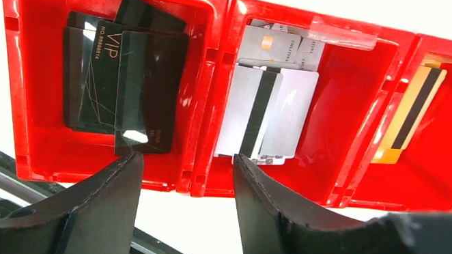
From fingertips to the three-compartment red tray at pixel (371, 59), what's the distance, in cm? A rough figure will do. 15
